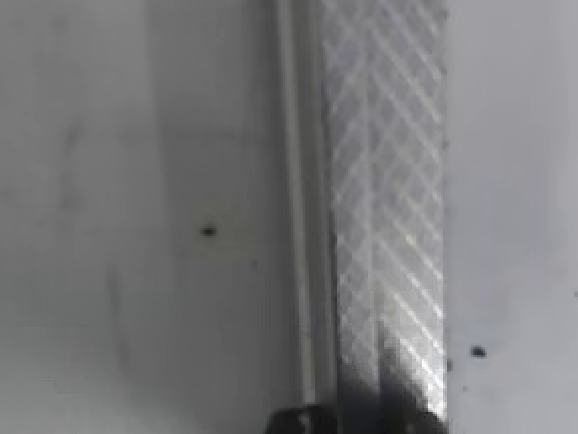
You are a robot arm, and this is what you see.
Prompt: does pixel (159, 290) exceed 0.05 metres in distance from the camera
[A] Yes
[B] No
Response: [A] Yes

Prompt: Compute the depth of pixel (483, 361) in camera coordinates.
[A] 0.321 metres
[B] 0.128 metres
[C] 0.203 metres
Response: [B] 0.128 metres

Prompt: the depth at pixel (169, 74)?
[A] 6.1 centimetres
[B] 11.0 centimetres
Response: [B] 11.0 centimetres

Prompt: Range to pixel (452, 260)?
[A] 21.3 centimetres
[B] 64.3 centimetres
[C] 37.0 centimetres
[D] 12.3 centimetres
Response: [D] 12.3 centimetres

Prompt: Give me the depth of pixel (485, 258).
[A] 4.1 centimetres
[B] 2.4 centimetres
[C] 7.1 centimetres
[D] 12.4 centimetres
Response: [D] 12.4 centimetres

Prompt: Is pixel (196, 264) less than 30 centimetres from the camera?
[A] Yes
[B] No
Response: [A] Yes

